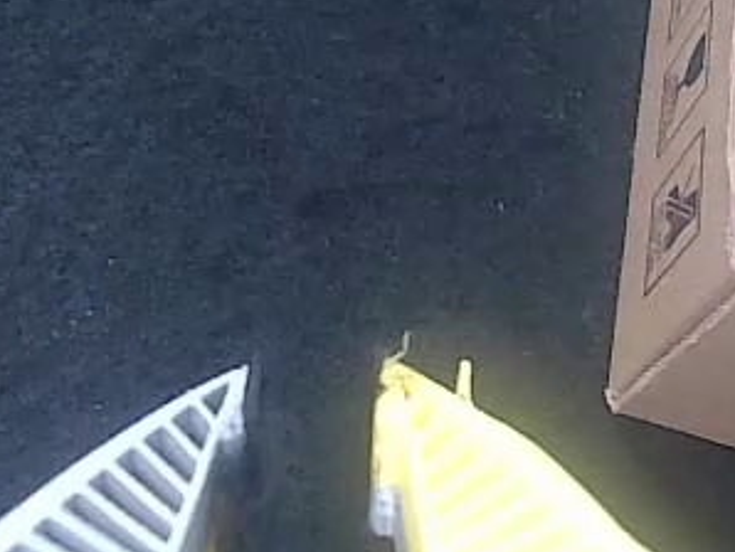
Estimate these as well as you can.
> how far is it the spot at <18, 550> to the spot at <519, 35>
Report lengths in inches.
about 7.0 inches
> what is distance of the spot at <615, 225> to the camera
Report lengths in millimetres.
about 225 millimetres
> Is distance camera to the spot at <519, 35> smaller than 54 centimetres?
yes
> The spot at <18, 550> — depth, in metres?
about 0.096 metres
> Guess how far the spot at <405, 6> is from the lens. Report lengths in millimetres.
about 243 millimetres
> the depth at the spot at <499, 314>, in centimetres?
about 21.2 centimetres
